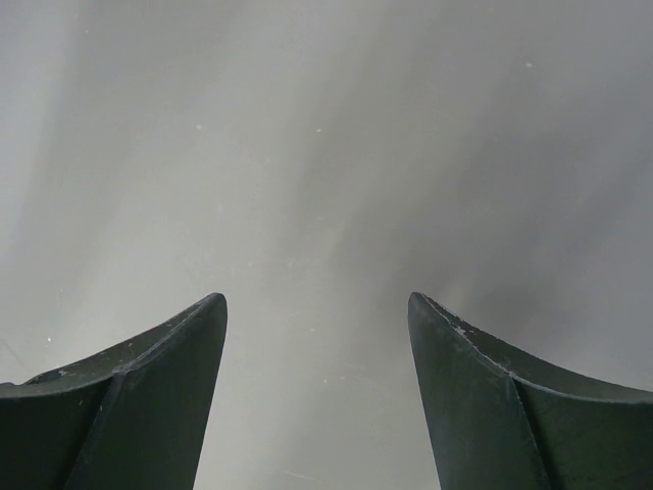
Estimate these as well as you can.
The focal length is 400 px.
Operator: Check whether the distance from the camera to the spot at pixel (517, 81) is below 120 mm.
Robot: no
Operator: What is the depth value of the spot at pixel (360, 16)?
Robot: It's roughly 183 mm from the lens.
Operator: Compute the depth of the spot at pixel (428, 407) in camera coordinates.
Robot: Somewhere near 124 mm.
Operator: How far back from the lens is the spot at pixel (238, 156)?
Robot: It's roughly 217 mm from the lens.
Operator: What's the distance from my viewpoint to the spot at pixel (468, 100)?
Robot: The depth is 169 mm.
